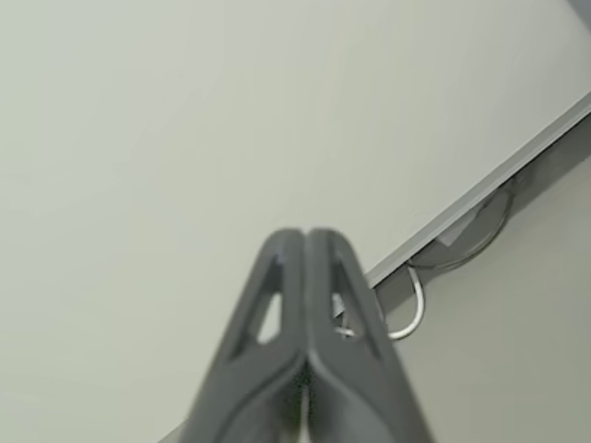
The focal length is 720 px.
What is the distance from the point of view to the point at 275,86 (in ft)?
2.251

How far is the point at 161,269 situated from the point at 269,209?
13.6cm

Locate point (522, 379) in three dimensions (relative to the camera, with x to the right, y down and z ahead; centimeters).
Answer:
(21.6, 15.2, 67.7)

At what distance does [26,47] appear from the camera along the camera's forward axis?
0.641 m

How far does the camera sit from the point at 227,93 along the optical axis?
2.249ft

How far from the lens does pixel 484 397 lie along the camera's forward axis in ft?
2.277

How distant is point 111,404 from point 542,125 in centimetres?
59.6

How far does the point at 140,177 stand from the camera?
72.0 centimetres

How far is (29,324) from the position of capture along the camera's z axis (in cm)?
79.4

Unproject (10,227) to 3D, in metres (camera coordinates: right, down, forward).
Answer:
(-0.291, 0.006, 0.731)

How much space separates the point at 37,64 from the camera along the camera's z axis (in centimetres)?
65.0

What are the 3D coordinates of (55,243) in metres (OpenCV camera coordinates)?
(-0.250, 0.022, 0.746)

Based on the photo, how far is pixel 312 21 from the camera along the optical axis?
0.660m

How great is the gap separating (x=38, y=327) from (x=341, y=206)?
0.363 metres

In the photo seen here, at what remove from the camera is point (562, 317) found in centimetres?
68.5

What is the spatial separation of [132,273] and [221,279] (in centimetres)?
9.6
